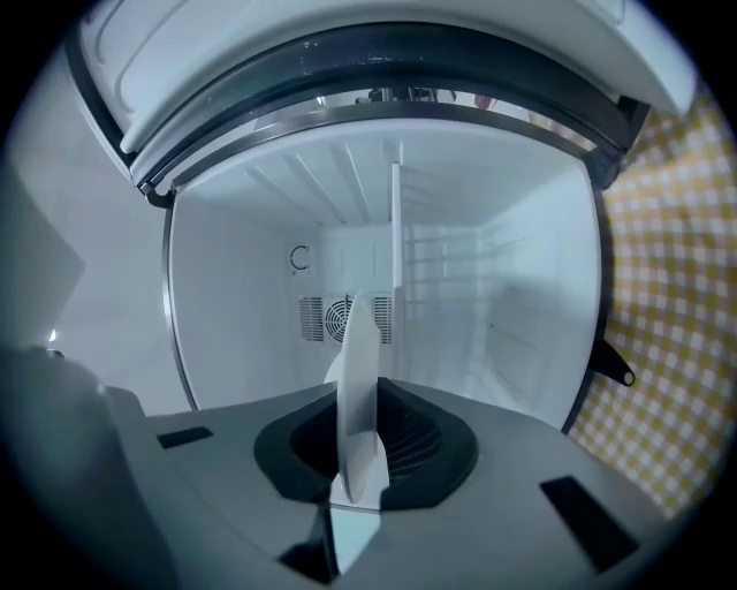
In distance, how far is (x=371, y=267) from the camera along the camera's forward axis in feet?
0.998

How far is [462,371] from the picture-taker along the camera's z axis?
0.301 metres

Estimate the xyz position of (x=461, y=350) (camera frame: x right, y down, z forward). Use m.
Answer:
(0.176, 0.106, 0.298)

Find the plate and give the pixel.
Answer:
(355,370)

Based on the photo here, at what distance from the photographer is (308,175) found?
142 mm

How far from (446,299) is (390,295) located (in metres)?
0.099

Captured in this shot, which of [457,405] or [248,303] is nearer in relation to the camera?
[457,405]

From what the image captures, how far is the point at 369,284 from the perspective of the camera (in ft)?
1.007

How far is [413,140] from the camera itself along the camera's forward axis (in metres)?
0.100

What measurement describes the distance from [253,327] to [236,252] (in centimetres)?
12.0

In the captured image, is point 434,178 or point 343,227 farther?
point 343,227

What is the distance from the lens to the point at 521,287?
0.604ft

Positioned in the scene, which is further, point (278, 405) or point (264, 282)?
point (264, 282)

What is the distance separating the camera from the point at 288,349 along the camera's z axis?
33.6 cm

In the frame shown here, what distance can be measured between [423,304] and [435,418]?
10.14 inches

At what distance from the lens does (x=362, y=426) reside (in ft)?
0.282

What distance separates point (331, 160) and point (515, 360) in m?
0.312

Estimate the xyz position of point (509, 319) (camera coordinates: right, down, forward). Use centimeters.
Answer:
(20.2, 3.6, 20.8)
